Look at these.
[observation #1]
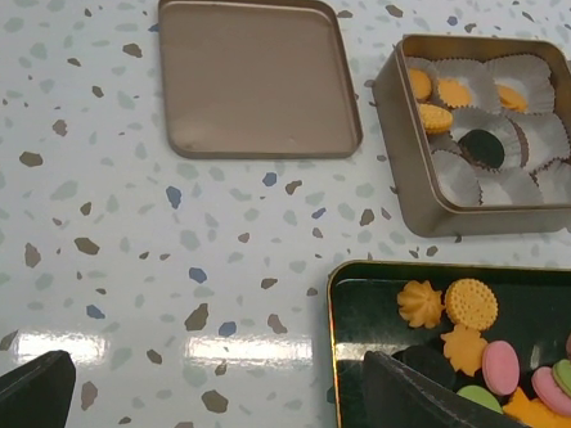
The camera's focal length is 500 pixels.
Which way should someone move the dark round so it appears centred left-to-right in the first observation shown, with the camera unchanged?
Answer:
left
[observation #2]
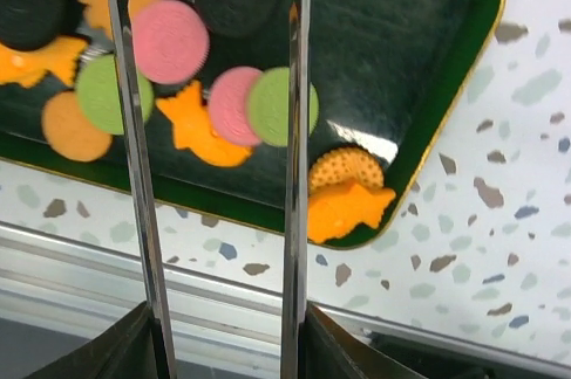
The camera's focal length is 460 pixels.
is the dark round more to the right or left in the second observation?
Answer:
left
